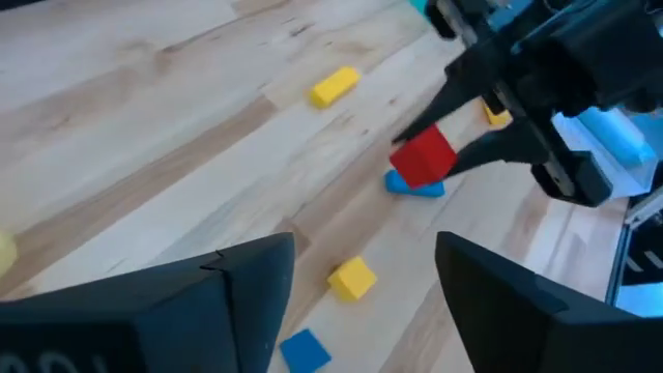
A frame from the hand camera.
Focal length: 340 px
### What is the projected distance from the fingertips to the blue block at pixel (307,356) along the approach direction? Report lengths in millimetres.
For the fingertips to be even with the blue block at pixel (307,356), the arm must advance 127 mm.

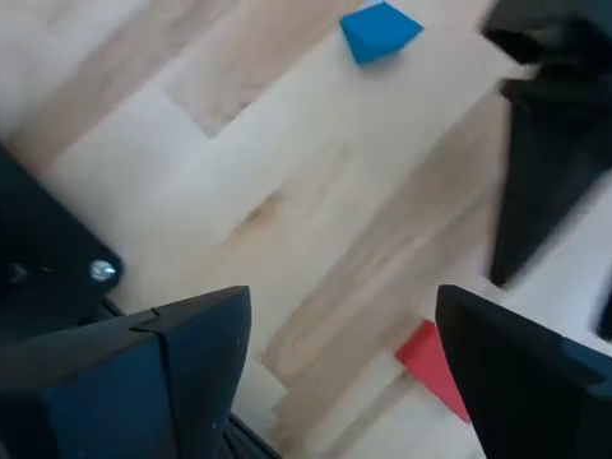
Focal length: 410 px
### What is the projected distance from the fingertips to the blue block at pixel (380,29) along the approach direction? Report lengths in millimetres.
For the fingertips to be even with the blue block at pixel (380,29), the arm must advance 154 mm.

